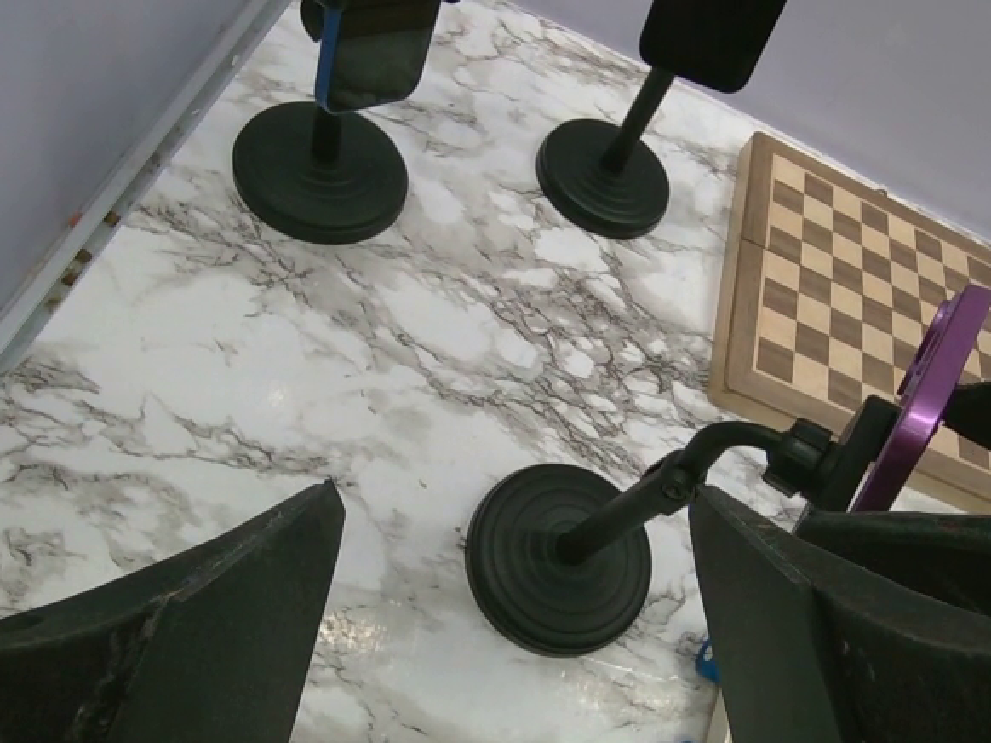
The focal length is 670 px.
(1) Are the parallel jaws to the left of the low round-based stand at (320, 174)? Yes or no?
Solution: No.
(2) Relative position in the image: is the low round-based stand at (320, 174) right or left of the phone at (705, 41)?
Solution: left
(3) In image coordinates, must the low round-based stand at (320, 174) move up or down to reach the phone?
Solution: up
